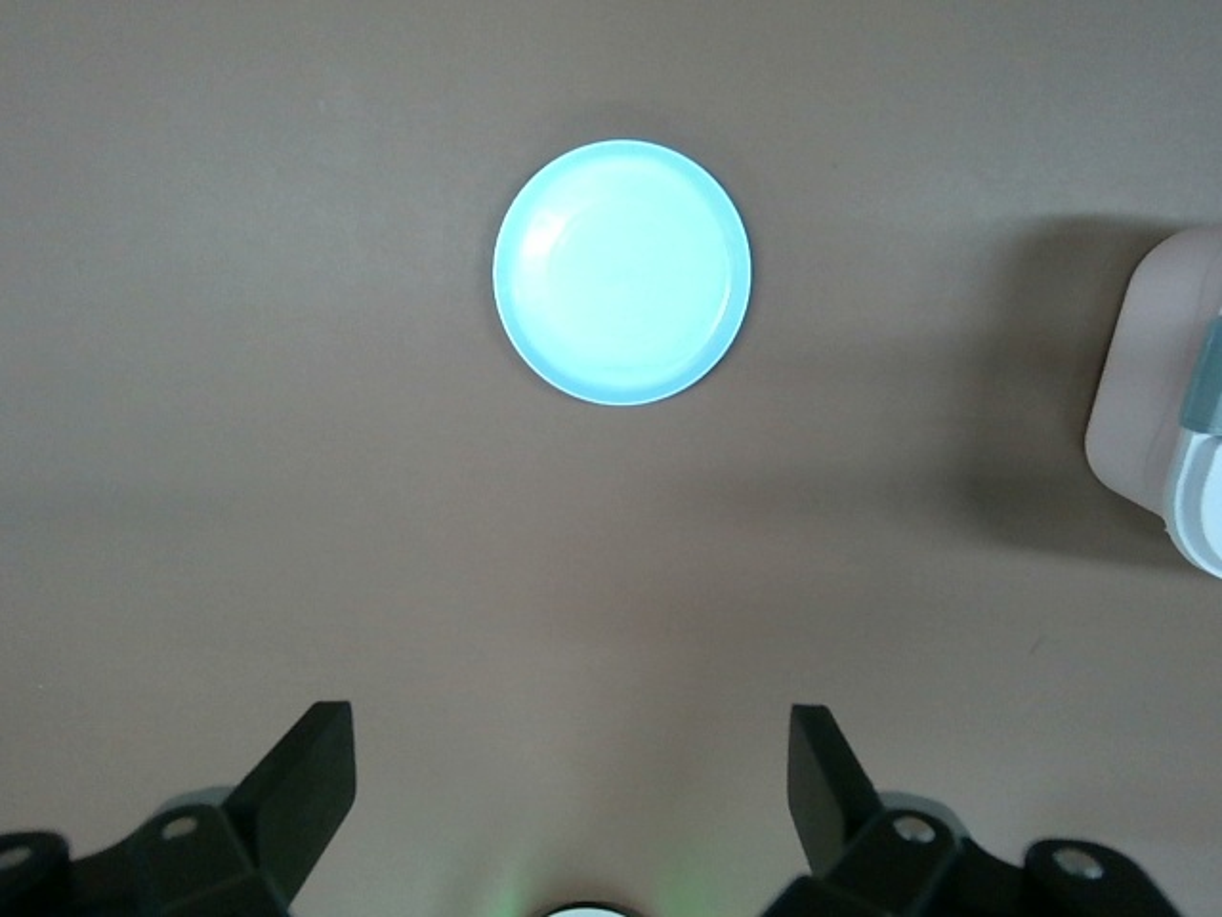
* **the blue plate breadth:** 18.8 cm
